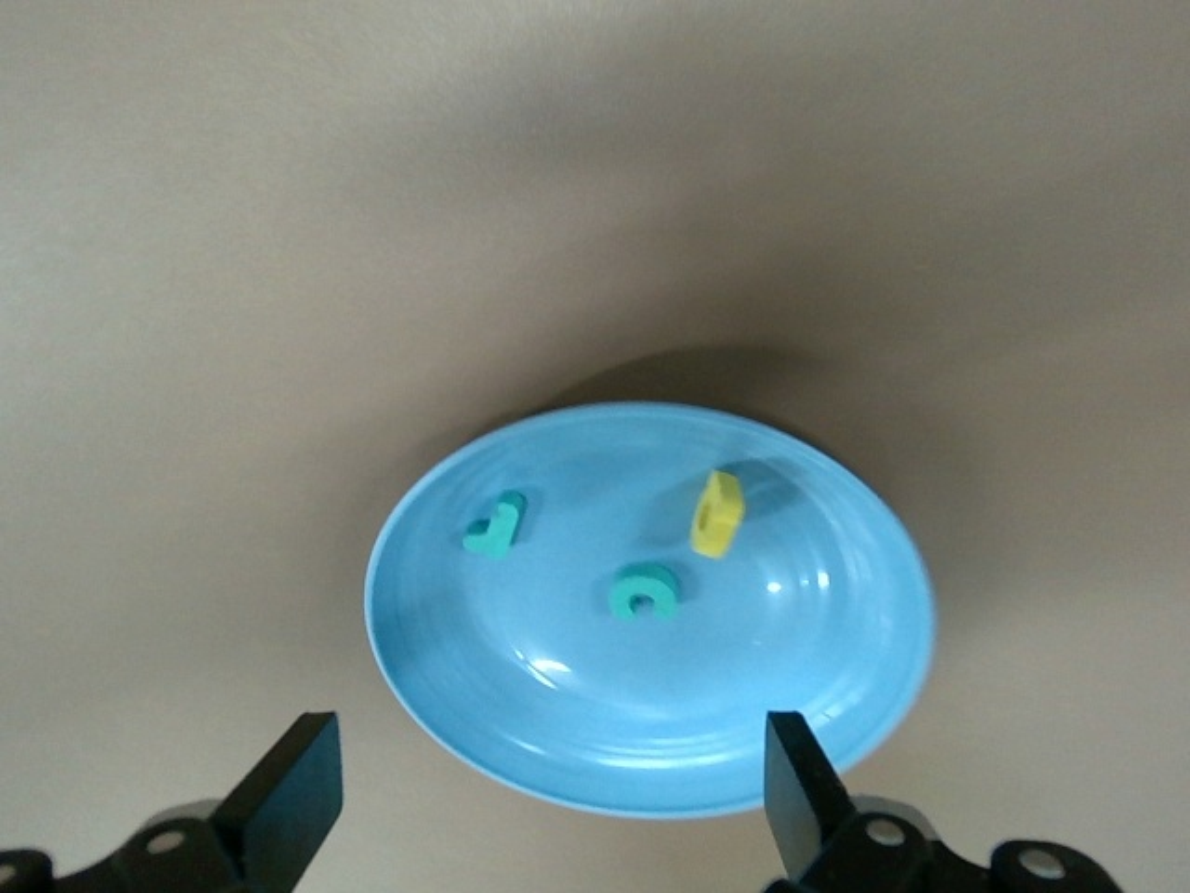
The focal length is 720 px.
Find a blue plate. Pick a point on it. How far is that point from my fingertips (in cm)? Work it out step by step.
Where the fingertips would meet: pixel (555, 727), depth ≈ 16.4 cm
Blue plate: pixel (597, 711), depth ≈ 30.0 cm
Forward = object depth − fingertip depth = 30.0 − 16.4 = 13.6 cm
Right of the fingertips ≈ 0.9 cm
Down from the fingertips ≈ 4.5 cm
Total distance = √(forward² + right² + down²) = √(13.6² + 0.9² + 4.5²) = 14.4 cm
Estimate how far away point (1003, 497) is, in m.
0.239
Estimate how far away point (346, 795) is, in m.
0.353
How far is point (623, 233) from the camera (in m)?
0.204
